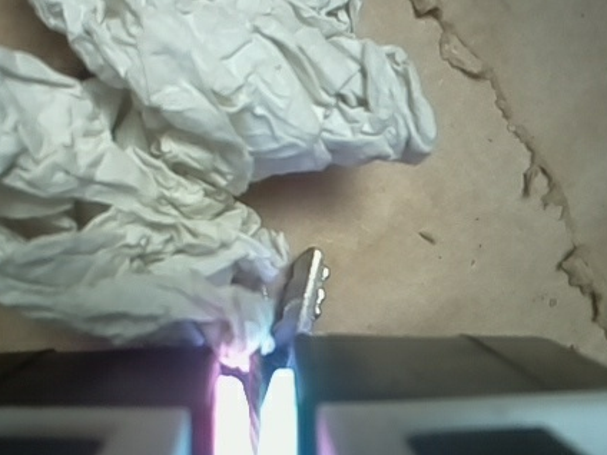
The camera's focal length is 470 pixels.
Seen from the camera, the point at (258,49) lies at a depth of 0.06 meters.
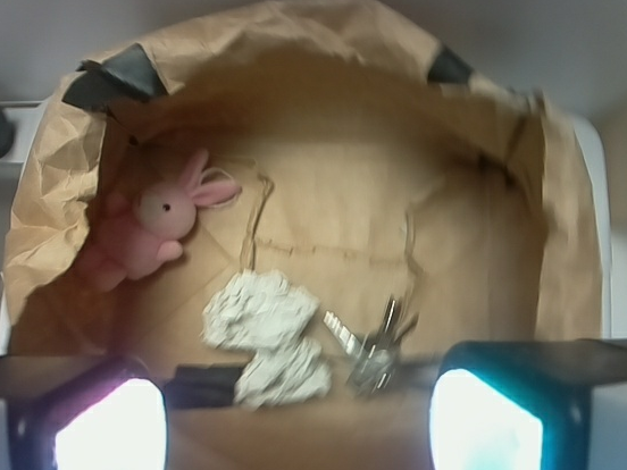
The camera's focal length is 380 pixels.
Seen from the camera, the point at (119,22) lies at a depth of 0.20 meters.
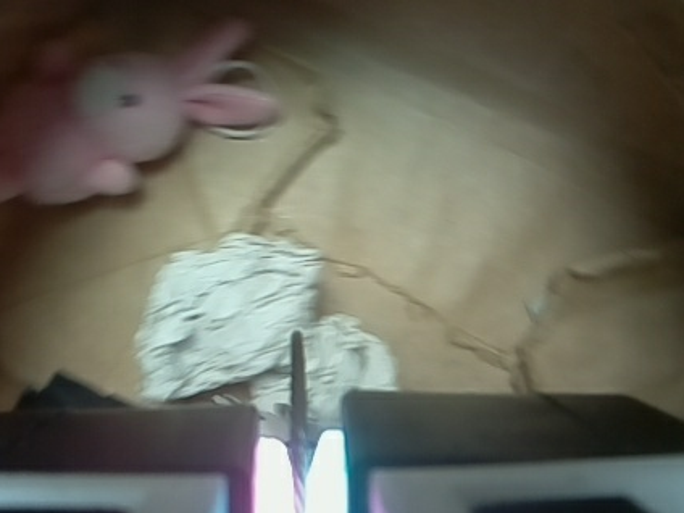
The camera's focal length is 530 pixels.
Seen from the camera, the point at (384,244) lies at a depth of 0.19 meters.
